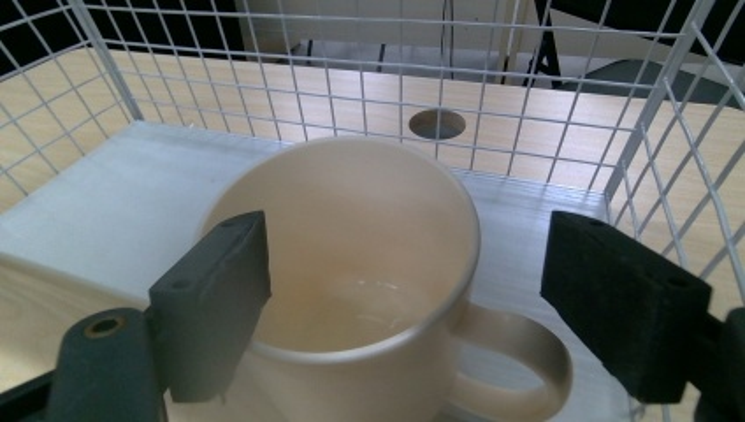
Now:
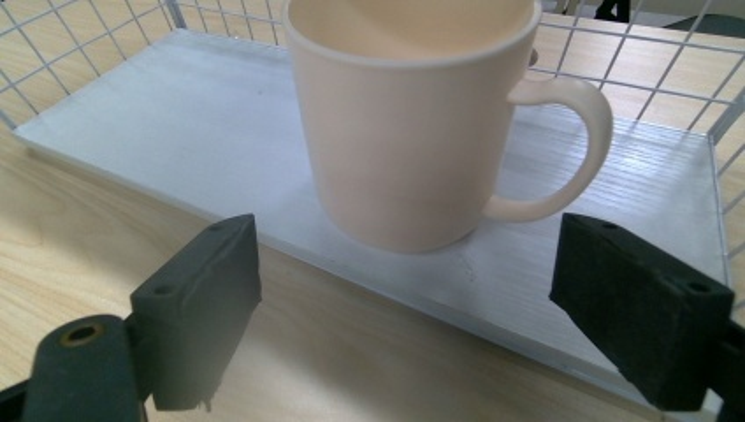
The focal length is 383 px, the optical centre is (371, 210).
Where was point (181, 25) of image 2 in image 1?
[139, 117]
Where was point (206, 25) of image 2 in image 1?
[162, 116]
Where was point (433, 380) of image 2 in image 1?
out of view
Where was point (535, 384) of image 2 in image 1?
out of view
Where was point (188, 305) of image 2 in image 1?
on the gripper
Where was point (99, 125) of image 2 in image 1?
[57, 225]
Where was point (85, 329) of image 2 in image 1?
on the gripper
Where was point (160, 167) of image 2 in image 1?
[118, 264]
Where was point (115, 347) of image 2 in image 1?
on the gripper
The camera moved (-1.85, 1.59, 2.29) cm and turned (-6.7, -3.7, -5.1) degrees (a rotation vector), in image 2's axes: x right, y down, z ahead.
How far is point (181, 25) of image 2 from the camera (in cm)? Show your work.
Match in image 1: (139, 117)
Lens distortion: small
Corrected for the turn = (139, 117) rotated by (6.7, 3.7, 5.1) degrees = (175, 53)
Disparity in y = 53 − 25 = 28 px
Pixels from centre = 53 − 210 = -157 px
Depth = (focal length × move down − pixels from centre × move ahead) ÷ disparity = (383 × 1.59 − (-157) × 2.29) ÷ 28 = (608.97 − (-359.53)) ÷ 28 = 968.5 ÷ 28 = 34.6 cm
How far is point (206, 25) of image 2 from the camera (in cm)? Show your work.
Match in image 1: (162, 116)
Lens distortion: small
Corrected for the turn = (162, 116) rotated by (6.7, 3.7, 5.1) degrees = (197, 53)
Disparity in y = 53 − 25 = 28 px
Pixels from centre = 53 − 210 = -157 px
Depth = (focal length × move down − pixels from centre × move ahead) ÷ disparity = (383 × 1.59 − (-157) × 2.29) ÷ 28 = (608.97 − (-359.53)) ÷ 28 = 968.5 ÷ 28 = 34.6 cm
